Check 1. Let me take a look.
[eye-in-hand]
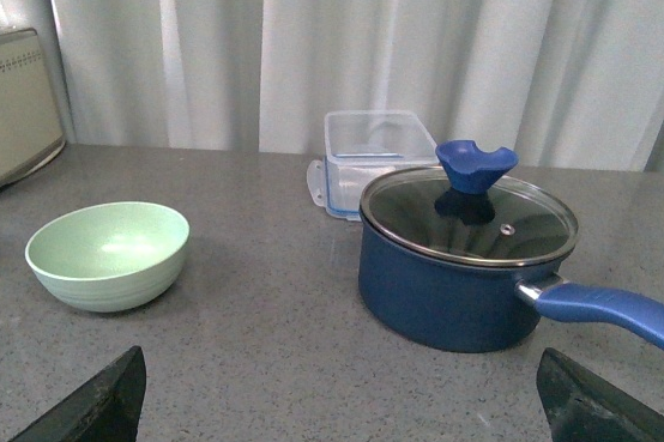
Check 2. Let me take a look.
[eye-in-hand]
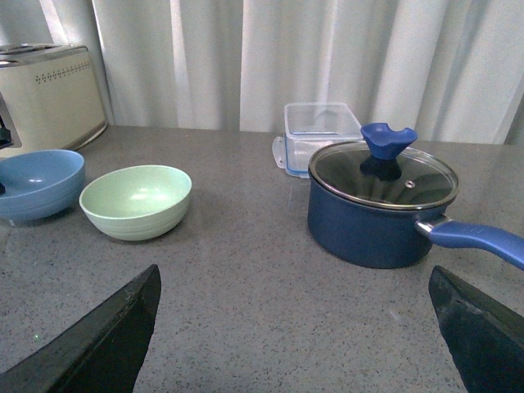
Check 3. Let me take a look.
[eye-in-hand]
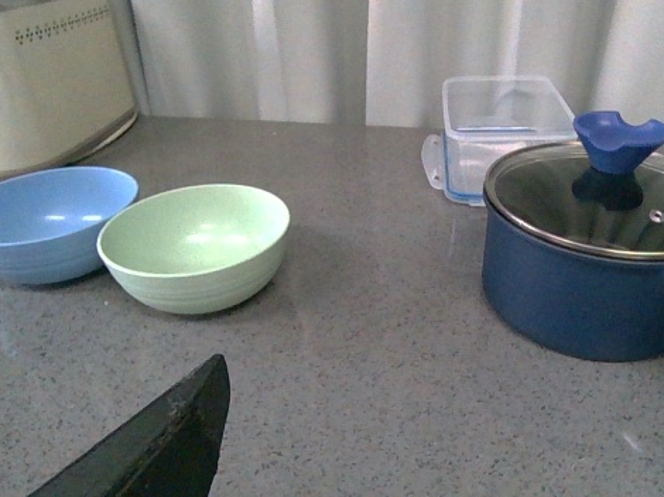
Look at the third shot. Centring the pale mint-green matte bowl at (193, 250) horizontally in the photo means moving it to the right.
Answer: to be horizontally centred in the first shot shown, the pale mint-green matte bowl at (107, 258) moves right.
